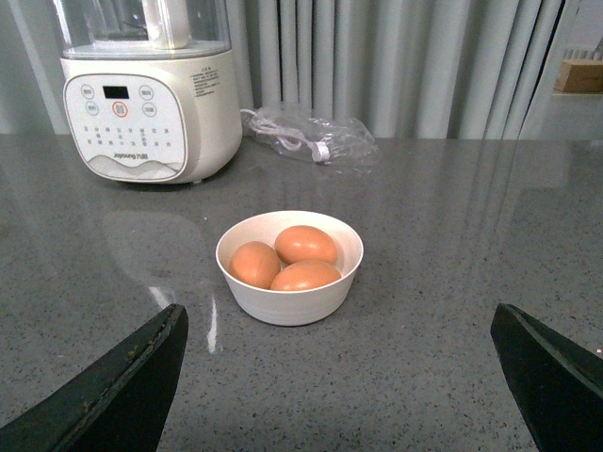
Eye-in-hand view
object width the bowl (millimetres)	108
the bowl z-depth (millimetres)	271
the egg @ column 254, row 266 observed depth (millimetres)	292
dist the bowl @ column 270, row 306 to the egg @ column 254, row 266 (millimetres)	37
